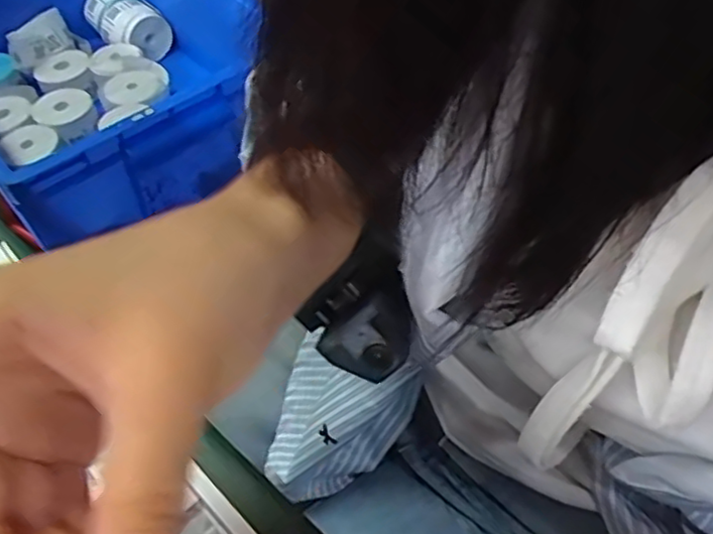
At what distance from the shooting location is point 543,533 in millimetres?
331

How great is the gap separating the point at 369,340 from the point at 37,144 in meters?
0.610

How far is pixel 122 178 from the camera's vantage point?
1.919ft

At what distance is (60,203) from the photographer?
566 mm

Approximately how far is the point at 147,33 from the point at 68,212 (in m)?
0.355

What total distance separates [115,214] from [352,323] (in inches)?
17.52

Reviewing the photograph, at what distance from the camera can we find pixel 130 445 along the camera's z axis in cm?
12.5

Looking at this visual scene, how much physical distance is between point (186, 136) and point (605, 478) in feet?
1.499

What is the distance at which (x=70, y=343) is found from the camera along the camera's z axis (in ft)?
0.427

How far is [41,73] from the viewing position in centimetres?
80.5

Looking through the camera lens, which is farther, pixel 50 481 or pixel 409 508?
pixel 409 508

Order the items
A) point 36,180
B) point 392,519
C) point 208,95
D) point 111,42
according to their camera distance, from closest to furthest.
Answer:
point 392,519
point 36,180
point 208,95
point 111,42

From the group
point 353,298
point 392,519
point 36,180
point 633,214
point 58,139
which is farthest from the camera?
point 58,139

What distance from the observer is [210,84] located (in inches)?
22.52

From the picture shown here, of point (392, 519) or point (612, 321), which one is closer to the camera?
point (612, 321)

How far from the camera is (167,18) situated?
0.841 meters

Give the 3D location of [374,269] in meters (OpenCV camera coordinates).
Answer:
(0.007, 0.001, 0.252)

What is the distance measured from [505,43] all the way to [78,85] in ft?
2.483

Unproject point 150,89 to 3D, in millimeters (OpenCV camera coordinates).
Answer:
(-241, -209, 769)

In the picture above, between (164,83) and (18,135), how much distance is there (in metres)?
0.169

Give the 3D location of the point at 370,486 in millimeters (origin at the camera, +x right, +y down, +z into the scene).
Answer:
(9, 140, 416)

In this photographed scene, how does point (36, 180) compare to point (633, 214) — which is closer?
point (633, 214)

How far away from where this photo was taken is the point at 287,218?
0.178 m
